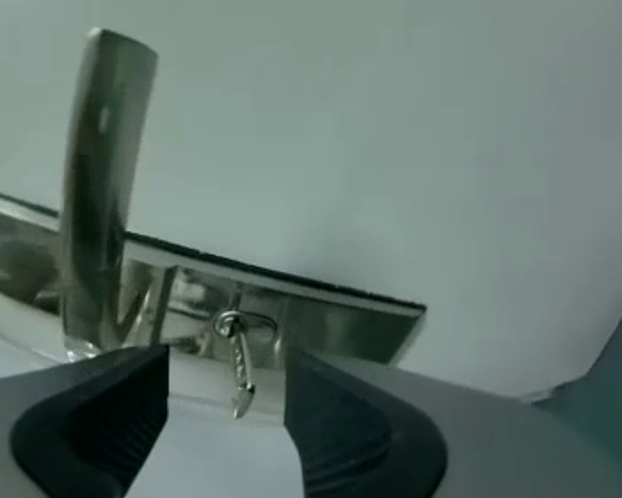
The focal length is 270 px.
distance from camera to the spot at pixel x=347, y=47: 0.112 m
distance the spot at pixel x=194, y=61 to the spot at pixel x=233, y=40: 0.021 m
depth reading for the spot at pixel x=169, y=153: 0.108 m
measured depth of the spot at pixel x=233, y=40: 0.096 m
